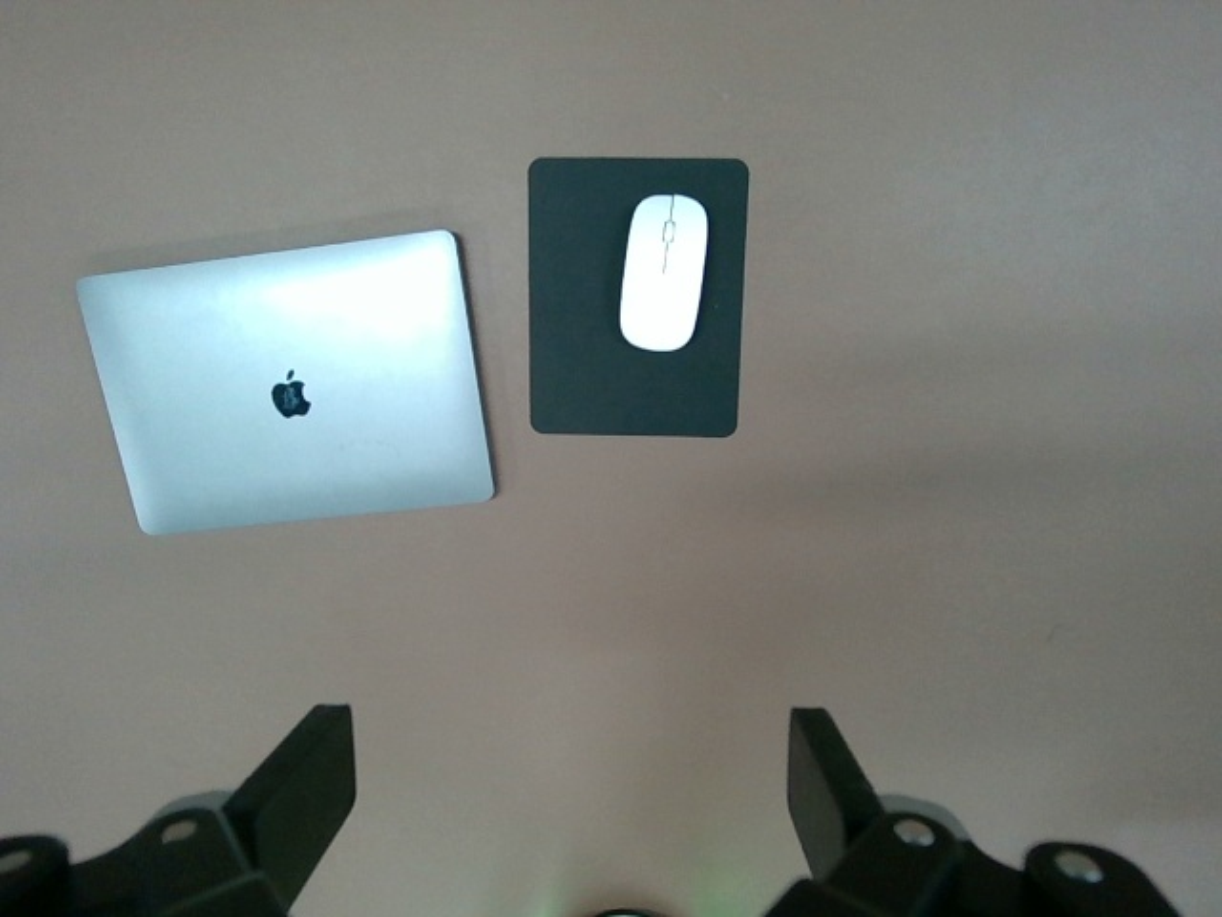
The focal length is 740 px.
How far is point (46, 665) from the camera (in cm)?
65.7
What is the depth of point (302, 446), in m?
0.597
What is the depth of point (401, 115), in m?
0.547
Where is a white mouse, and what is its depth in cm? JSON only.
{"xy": [669, 237], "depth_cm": 54.0}
